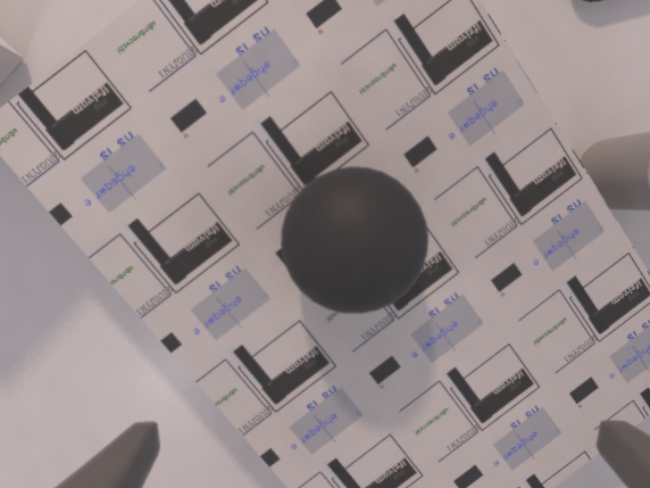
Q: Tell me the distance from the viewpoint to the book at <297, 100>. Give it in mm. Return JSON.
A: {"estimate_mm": 145}
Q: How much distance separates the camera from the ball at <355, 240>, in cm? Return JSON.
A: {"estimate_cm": 11.0}
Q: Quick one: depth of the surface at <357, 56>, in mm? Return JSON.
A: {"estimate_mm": 145}
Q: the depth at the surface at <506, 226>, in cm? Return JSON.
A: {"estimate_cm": 15.6}
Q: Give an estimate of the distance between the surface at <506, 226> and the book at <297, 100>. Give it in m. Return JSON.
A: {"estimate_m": 0.078}
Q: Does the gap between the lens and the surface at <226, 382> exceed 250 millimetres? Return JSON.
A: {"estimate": false}
